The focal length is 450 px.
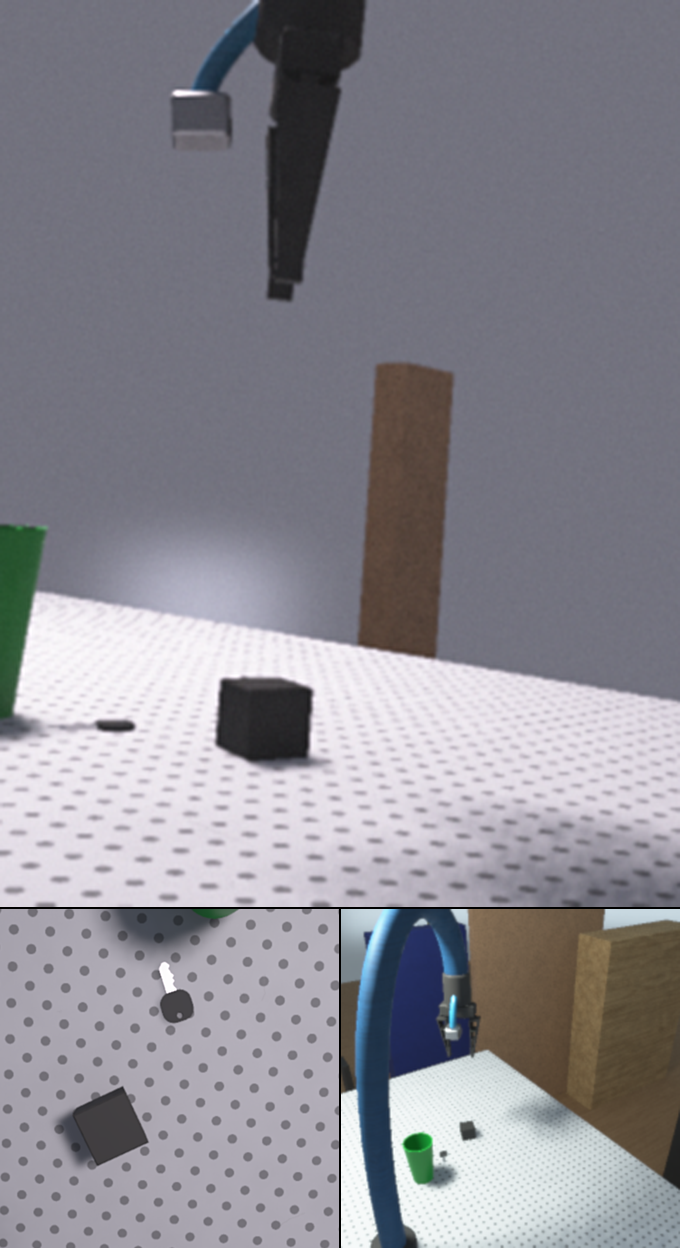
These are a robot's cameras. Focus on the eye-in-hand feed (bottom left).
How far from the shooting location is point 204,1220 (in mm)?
338

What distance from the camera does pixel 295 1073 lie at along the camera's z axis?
1.110ft

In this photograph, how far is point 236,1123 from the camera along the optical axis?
0.336 m

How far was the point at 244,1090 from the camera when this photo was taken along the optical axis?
0.335 metres

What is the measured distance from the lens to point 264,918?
12.87 inches

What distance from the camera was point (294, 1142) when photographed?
342mm

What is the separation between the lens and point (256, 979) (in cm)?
32.9

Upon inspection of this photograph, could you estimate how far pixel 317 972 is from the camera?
0.335 meters

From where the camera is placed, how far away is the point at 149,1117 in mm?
327
